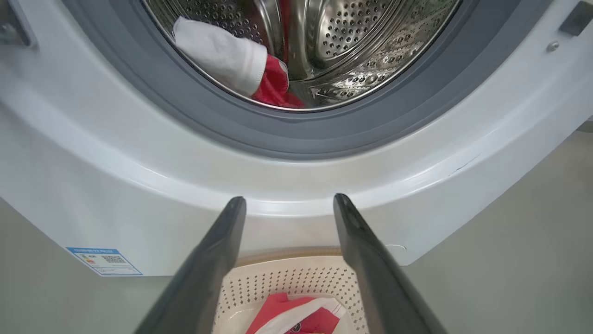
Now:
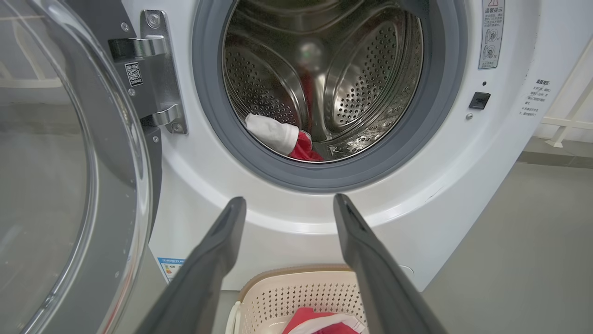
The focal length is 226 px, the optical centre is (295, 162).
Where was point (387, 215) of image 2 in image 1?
[391, 192]
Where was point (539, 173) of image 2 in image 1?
hidden
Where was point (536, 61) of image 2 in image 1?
out of view
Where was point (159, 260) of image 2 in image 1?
[70, 249]
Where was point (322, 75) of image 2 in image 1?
out of view
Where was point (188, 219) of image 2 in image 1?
[86, 200]
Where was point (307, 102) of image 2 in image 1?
[283, 25]
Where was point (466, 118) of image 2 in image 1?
[547, 49]
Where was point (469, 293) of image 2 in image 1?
[454, 261]
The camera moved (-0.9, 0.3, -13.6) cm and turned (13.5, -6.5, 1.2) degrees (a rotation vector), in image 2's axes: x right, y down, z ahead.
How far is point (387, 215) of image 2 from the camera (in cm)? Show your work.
Same point in image 1: (391, 192)
Lens distortion: small
Corrected for the turn = (391, 192) rotated by (-13.5, 6.5, -1.2) degrees = (432, 250)
Parallax in x = 432 − 387 = 45 px
Pixels from centre = 432 − 295 = 137 px
Depth = (focal length × move right − pixels from centre × move ahead) ÷ parallax = (226 × (-0.9) − 137 × (-13.6)) ÷ 45 = (-203.4 − (-1863.2)) ÷ 45 = 1659.8 ÷ 45 = 36.9 cm
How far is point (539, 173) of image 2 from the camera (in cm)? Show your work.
Same point in image 1: hidden, so can't triangulate
Depth ≈ 105.0 cm
